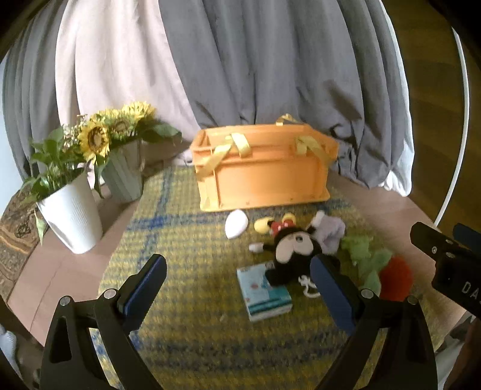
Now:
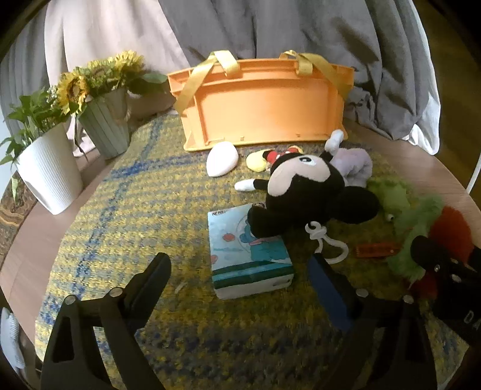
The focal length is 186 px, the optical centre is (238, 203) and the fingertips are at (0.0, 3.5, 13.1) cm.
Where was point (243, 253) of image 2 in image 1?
[264, 294]
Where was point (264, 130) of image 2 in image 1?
[265, 196]
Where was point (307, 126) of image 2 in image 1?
[299, 191]
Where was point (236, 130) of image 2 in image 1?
[244, 196]
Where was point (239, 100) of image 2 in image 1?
[248, 173]
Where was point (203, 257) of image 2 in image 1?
[235, 297]
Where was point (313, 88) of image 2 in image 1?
[305, 163]
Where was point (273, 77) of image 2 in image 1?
[276, 157]
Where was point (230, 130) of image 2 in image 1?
[239, 196]
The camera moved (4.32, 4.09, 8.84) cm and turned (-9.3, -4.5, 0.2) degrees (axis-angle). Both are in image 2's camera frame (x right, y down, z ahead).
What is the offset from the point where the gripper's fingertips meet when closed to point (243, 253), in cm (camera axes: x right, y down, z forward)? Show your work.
Same point in image 1: (264, 294)
Lens distortion: too large to triangulate
Estimated depth ~ 11.7 cm
Right of the camera = (x - centre x) * depth / focal length = (243 - 238) * 11.7 / 186 = 0.3 cm
Down from the camera = (y - centre y) * depth / focal length = (253 - 203) * 11.7 / 186 = 3.1 cm
Offset = (right, down, depth) - fingertips = (0.3, 3.1, 11.7) - (0.0, 3.5, 13.1) = (0.3, -0.4, -1.4) cm
Is that point where the fingertips would close? yes
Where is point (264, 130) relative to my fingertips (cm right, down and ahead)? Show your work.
Same point in image 1: (265, 196)
Lens distortion: too large to triangulate
Estimated depth ~ 28.0 cm
Right of the camera ~ 4.1 cm
Down from the camera ~ -11.8 cm
Offset = (right, down, depth) - fingertips = (4.1, -11.8, 28.0) - (0.0, 3.5, 13.1) = (4.1, -15.3, 14.9) cm
Is that point where the fingertips would close? no
